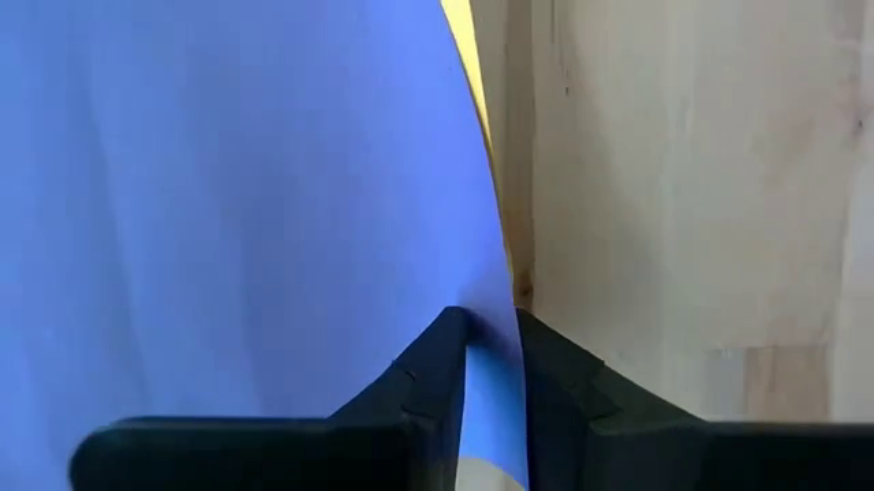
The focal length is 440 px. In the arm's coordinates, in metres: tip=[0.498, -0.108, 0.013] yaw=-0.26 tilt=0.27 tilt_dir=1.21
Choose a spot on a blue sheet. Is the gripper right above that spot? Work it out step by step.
Blue sheet: at (250, 224)
Where the gripper would land: (481, 326)
Error right in the image ≈ -0.060 m
Error up in the image ≈ 0.026 m
Image right, in the arm's axes = (cos(yaw), sin(yaw)) = (cos(-0.26), sin(-0.26)) = (0.966, -0.257)
Image up, in the arm's axes = (-sin(yaw), cos(yaw)) = (0.257, 0.966)
Move = error right × image right + error up × image up = -0.060 × (0.966, -0.257) + 0.026 × (0.257, 0.966) = (-0.051, 0.041) m
New position = tip + move = (0.498, -0.108) + (-0.051, 0.041) = (0.447, -0.067) m
Distance to move = √((-0.051)² + 0.041²) = 0.065 m
Lined up (within 0.02 m)? 0.065 ≥ 0.02, so no
